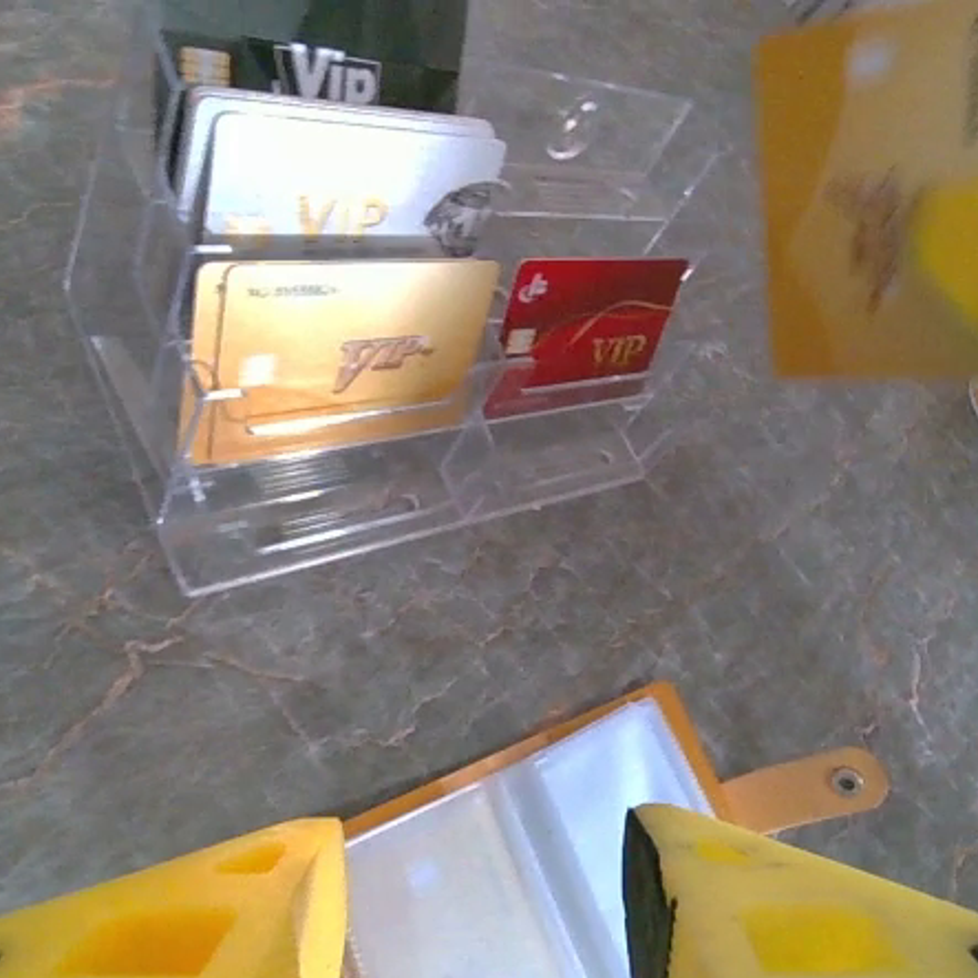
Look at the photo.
Question: If I want to set a napkin beside the gold credit card at (332, 352) on the side away from the red card at (586, 319), which side of the gold credit card at (332, 352) is that in the image, left or right?
Answer: left

Question: In 'from the camera, the gold credit card at (332, 352) is on the ___ of the red card at (586, 319)', which option is incorrect, left or right?
Answer: right

